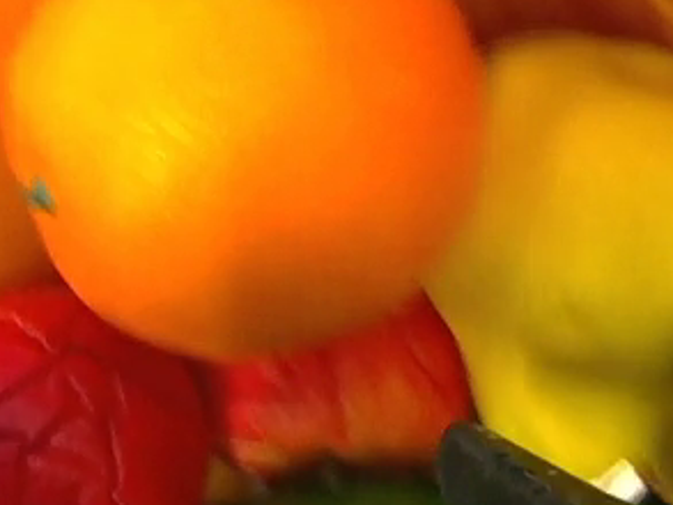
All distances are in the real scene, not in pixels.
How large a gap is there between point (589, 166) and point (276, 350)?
0.057m

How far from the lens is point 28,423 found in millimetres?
148

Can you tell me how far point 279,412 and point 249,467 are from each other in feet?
0.048

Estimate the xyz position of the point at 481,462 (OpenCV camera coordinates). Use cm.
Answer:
(2.1, 3.1, 13.4)

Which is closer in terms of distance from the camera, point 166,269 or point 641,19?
point 166,269

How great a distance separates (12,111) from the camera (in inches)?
5.29

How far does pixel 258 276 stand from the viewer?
13.0 centimetres

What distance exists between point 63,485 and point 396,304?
0.064m

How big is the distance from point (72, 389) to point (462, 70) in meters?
0.083

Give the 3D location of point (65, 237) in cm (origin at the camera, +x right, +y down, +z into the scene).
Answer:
(-4.1, -0.2, 13.3)

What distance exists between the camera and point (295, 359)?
0.174 m

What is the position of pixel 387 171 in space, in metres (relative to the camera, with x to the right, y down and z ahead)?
(0.007, -0.011, 0.130)

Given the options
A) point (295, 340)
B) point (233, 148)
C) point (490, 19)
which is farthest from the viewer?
point (490, 19)

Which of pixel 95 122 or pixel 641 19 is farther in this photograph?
pixel 641 19

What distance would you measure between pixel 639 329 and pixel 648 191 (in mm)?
21

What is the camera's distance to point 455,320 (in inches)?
6.95

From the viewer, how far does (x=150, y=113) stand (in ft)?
0.397

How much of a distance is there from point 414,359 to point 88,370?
0.212 ft

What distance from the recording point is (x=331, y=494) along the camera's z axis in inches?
7.22

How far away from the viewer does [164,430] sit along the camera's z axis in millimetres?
160

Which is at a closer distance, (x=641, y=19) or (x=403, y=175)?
(x=403, y=175)

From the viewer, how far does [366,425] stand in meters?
0.180

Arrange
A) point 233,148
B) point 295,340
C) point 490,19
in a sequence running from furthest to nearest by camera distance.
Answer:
point 490,19, point 295,340, point 233,148
